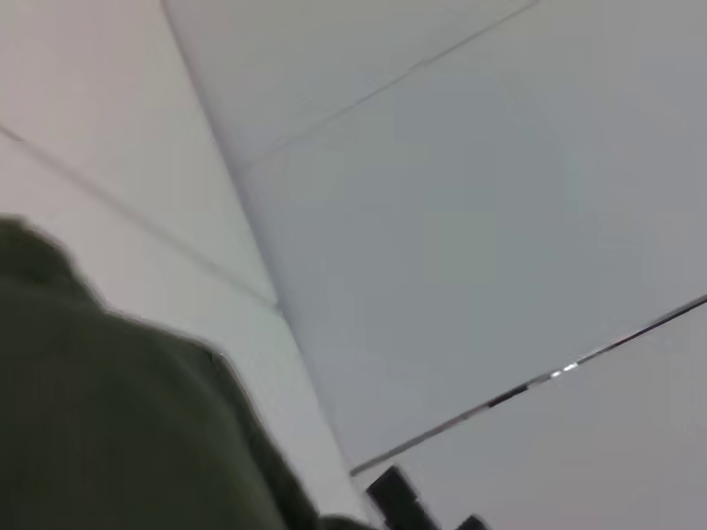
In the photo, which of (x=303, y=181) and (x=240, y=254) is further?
(x=303, y=181)

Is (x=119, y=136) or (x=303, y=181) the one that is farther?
(x=303, y=181)

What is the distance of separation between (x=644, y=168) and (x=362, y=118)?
11.97 inches

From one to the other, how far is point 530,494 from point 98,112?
1.620 feet

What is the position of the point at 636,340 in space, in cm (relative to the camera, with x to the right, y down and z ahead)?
(27.4, 6.7, 63.9)

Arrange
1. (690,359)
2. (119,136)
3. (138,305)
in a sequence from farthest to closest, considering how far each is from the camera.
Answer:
1. (690,359)
2. (119,136)
3. (138,305)

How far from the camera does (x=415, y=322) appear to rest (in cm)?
70.2

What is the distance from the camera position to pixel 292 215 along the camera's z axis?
77.2 cm

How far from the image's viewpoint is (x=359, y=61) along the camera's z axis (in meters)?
0.794

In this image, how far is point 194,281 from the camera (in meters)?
0.519

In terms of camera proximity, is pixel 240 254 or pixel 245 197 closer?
pixel 240 254

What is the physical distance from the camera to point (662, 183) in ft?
2.189

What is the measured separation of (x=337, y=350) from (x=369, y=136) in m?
0.248

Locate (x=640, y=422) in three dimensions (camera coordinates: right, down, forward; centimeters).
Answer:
(26.9, 14.0, 62.0)

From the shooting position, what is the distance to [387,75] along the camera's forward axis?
780 mm

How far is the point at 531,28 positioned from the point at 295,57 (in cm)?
27.5

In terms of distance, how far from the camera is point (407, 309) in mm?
708

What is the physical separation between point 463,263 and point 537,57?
241 mm

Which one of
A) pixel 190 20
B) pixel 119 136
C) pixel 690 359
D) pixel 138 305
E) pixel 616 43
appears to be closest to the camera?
pixel 138 305

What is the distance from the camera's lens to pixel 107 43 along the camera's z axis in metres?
0.595

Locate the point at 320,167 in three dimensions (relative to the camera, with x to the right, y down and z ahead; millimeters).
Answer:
(-28, -118, 777)

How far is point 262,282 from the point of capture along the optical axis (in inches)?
28.00

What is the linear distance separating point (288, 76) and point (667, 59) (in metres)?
0.416
